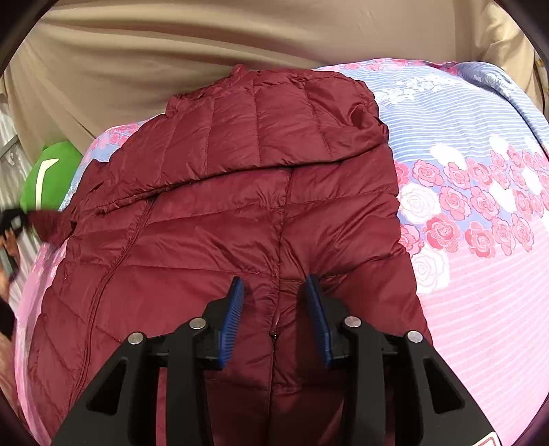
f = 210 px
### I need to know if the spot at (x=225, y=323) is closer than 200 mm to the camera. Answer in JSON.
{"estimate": true}

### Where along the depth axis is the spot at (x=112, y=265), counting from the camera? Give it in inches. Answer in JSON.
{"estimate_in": 6.7}

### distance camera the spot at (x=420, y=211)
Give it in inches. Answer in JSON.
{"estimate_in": 5.3}

